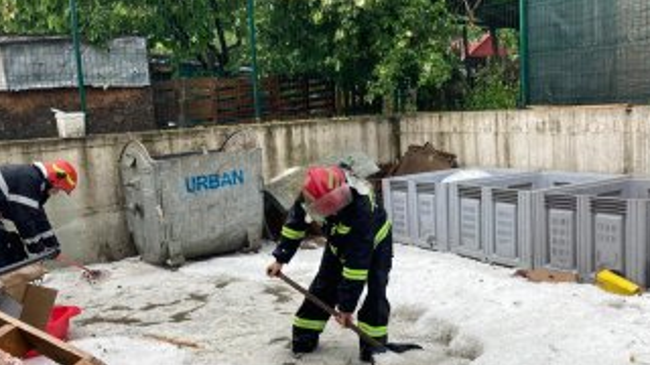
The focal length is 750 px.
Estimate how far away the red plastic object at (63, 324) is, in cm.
610.0
